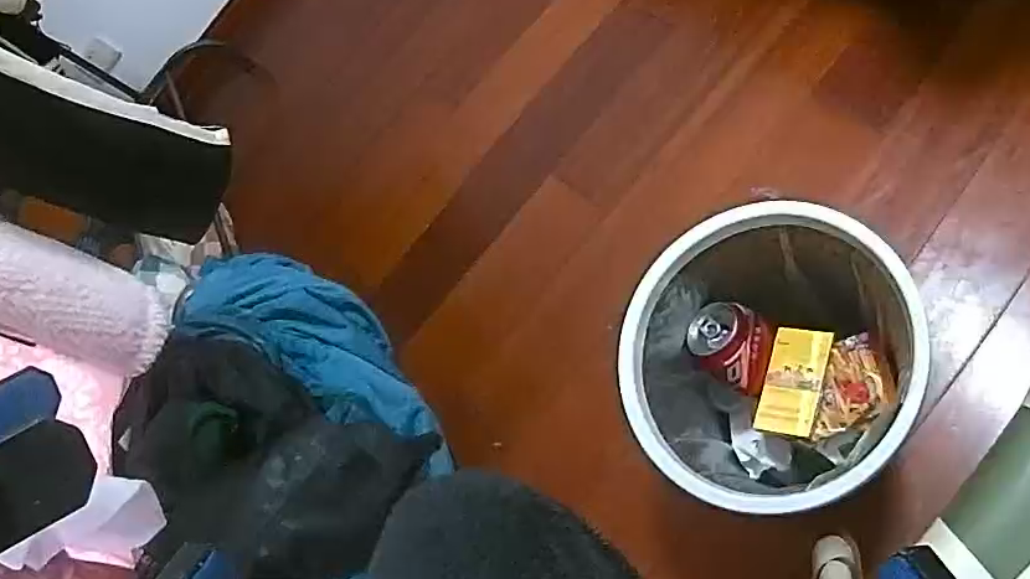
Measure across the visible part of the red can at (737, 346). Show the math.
Actual size: about 8.0 cm
Opposite edges: (693, 320), (767, 363)
Apparent size = sqrt((767 - 693)^2 + (363 - 320)^2) = 86 px
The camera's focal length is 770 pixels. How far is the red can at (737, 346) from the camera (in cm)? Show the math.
Distance = focal length * actual size / apparent size = 770 * 8.0 / 86 = 71.6 cm
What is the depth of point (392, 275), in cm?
117.5
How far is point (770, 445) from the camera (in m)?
0.72
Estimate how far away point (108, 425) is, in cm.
96.1
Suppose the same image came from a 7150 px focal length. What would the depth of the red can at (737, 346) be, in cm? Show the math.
Distance = focal length * actual size / apparent size = 7150 * 8.0 / 86 = 665.1 cm
